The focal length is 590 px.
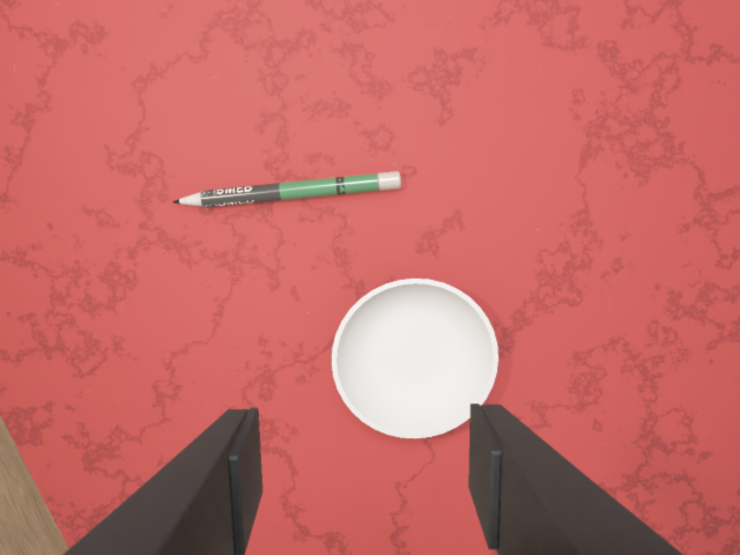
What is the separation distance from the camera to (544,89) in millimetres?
365

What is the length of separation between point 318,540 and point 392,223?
229mm

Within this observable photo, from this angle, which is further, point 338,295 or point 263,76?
point 338,295

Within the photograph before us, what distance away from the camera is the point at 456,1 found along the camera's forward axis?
1.164 ft

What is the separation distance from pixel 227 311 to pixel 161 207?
0.078 meters

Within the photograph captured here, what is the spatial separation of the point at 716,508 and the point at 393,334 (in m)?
0.262

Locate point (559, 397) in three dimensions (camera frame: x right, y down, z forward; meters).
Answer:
(0.128, 0.081, 0.401)

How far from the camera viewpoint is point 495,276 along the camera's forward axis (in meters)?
0.386

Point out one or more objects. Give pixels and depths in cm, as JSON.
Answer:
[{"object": "pen", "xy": [294, 190], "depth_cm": 36.3}, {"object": "bowl", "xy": [414, 357], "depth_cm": 39.1}]

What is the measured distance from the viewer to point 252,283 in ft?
1.262

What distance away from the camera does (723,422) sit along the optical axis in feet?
1.330

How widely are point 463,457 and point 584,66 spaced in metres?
0.266

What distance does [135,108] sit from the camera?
1.194ft

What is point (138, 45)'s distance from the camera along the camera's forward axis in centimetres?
35.8

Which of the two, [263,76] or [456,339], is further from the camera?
[456,339]

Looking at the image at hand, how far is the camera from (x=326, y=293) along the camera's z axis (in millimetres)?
386

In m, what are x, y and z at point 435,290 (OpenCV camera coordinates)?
(0.041, 0.008, 0.368)
